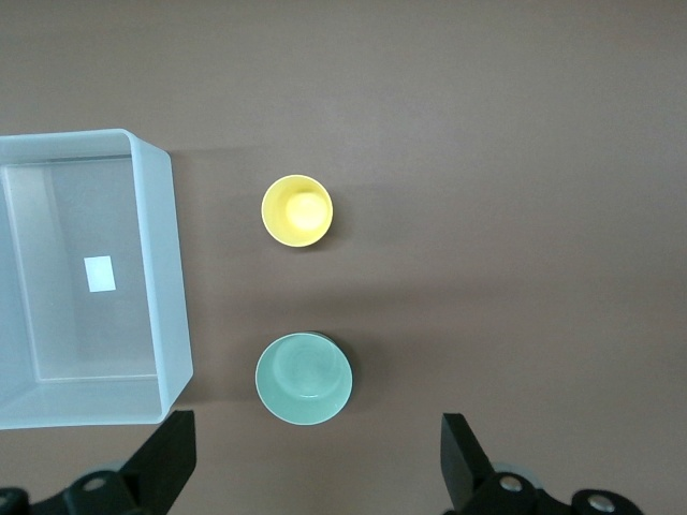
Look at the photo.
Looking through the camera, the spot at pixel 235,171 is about 52.2cm away.
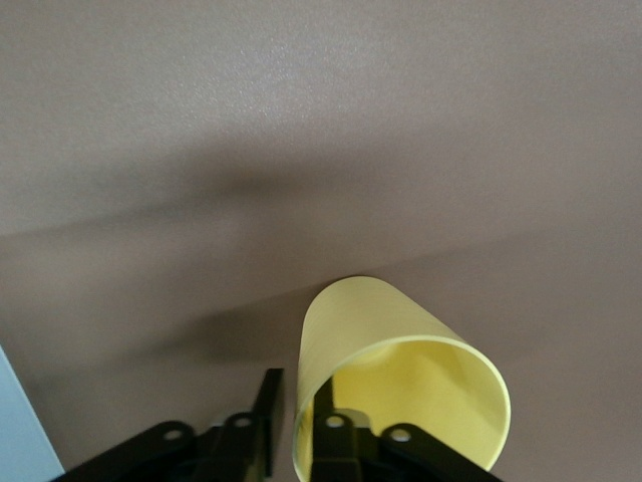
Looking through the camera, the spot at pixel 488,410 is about 14.2cm away.
